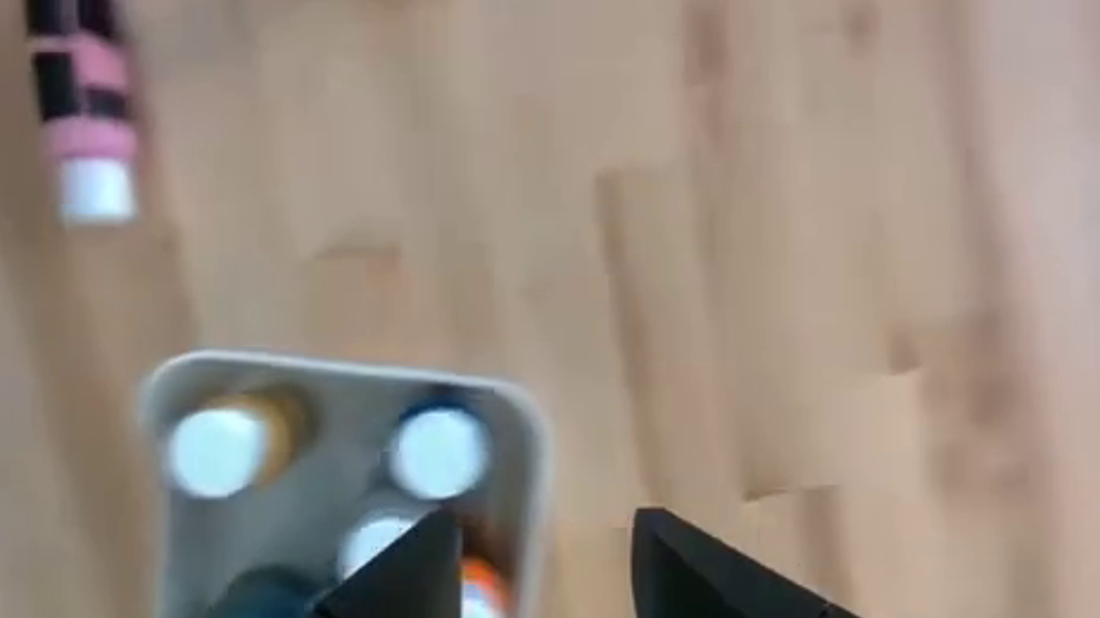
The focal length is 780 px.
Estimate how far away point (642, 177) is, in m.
0.335
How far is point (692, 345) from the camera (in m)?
0.344
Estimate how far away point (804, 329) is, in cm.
34.6
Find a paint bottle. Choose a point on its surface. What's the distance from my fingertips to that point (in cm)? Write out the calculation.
Where the fingertips would meet: at (565, 548), depth: about 10.9 cm
Paint bottle: at (105, 153), depth: about 29.7 cm
Forward = object depth - fingertip depth = 29.7 - 10.9 = 18.8 cm
Right of the fingertips: about -15.9 cm
Down from the fingertips: about -12.0 cm
Straight-line distance = sqrt(forward^2 + right^2 + down^2) = sqrt(18.8^2 + (-15.9)^2 + (-12.0)^2) = 27.4 cm
